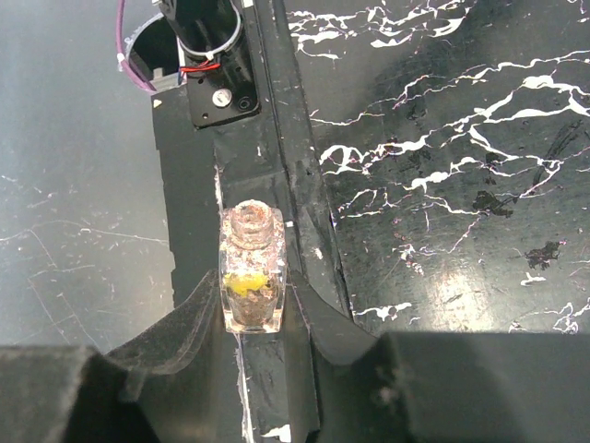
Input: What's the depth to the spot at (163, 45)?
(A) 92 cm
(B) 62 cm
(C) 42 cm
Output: C
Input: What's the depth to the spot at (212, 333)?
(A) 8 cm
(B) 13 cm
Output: A
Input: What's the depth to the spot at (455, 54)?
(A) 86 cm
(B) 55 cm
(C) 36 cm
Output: C
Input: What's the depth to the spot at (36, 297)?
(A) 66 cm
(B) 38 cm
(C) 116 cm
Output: B
